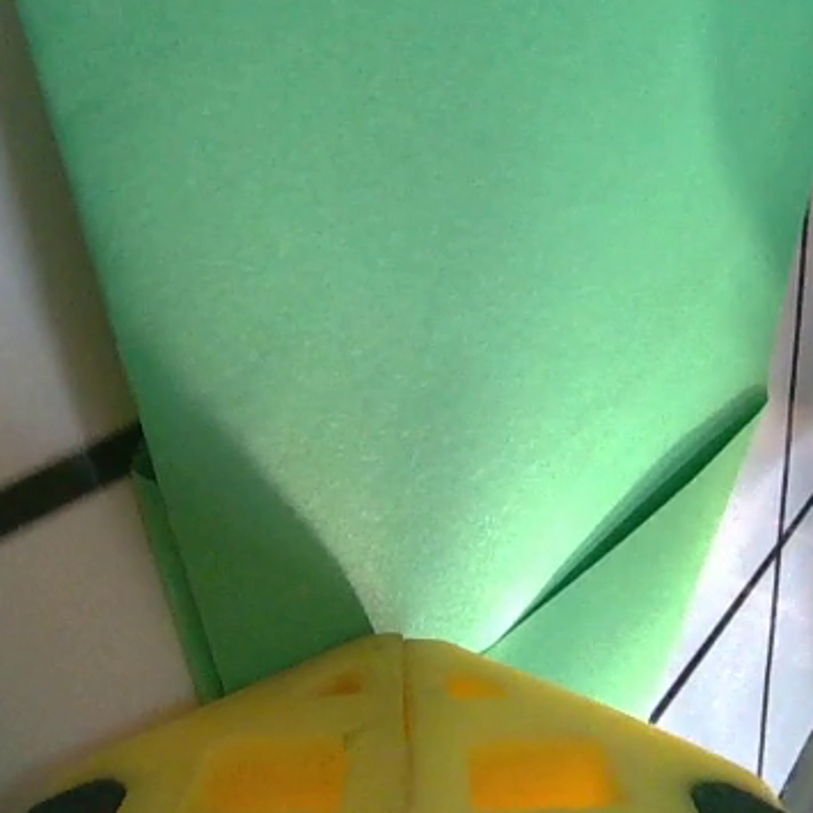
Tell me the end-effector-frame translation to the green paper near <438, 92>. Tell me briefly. About 0.004 metres to the right, 0.057 metres up and 0.017 metres forward.
